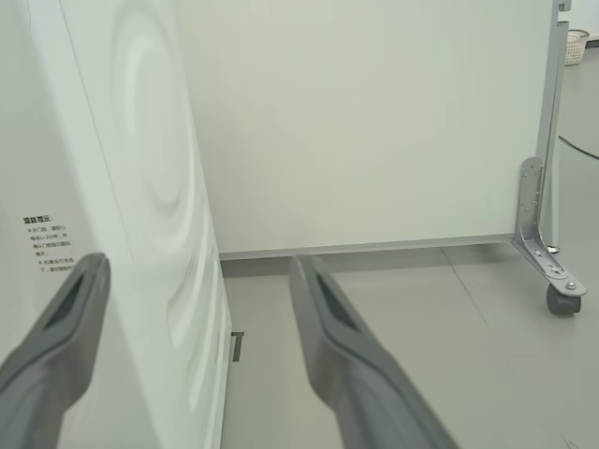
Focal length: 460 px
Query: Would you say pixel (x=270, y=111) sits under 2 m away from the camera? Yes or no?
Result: Yes
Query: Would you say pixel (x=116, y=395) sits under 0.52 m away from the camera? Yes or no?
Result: Yes
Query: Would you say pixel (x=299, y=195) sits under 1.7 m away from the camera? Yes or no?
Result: Yes
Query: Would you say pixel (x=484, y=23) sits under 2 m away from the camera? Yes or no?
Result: Yes
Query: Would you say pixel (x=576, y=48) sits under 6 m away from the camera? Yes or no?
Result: Yes
